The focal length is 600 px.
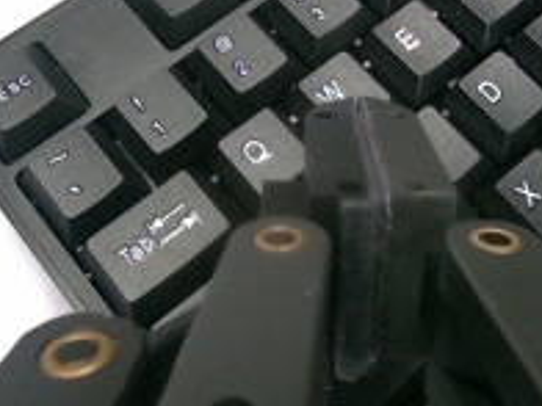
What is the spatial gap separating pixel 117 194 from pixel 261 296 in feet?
0.168

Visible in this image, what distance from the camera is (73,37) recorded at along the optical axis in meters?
0.122

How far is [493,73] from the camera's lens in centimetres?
11.2

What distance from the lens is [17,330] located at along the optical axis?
12.1cm

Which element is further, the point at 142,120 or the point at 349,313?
the point at 142,120

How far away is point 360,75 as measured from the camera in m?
0.113

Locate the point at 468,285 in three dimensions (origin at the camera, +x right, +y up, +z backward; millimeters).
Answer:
(22, -9, -66)

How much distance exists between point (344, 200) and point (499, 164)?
47 millimetres

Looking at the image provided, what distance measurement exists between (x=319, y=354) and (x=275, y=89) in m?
0.067

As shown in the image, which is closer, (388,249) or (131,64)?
(388,249)

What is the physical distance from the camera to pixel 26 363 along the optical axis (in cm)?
6.2

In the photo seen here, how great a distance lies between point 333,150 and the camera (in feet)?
0.289

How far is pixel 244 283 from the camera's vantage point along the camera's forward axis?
68 millimetres

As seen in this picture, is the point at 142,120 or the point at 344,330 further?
the point at 142,120

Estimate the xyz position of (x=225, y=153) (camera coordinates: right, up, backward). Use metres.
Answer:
(-0.008, 0.009, -0.108)

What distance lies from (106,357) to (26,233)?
0.177 feet

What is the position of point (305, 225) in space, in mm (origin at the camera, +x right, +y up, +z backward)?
(5, -3, -78)

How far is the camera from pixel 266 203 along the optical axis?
8.9 centimetres

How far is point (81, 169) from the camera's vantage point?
0.109m

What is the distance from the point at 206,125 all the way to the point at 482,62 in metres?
0.057

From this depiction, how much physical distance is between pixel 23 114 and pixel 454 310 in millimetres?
84
